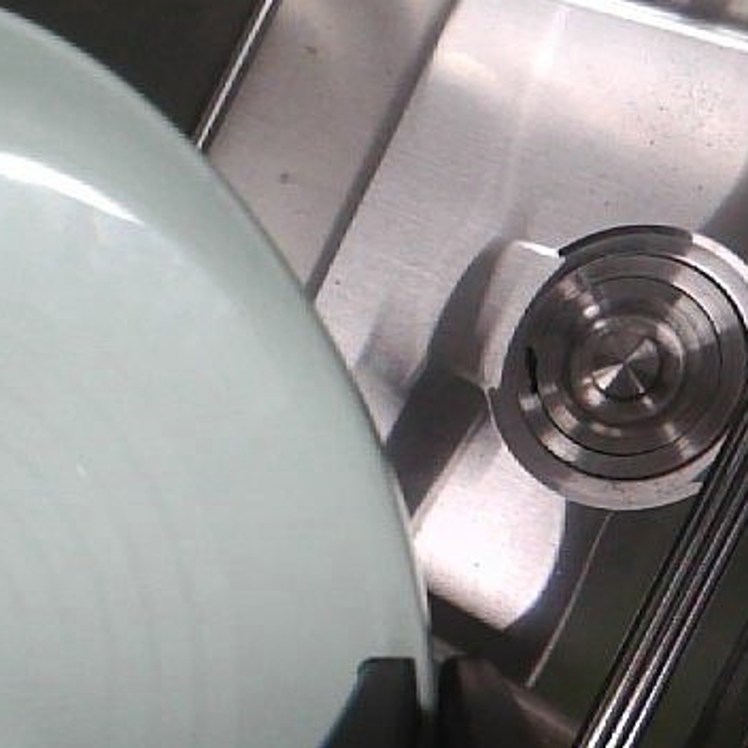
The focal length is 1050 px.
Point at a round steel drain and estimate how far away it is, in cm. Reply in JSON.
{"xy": [625, 377], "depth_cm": 50.0}
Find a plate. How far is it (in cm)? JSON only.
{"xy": [81, 553], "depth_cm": 14.3}
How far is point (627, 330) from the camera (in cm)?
50.3
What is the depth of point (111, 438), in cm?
14.0
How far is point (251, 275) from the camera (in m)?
0.12
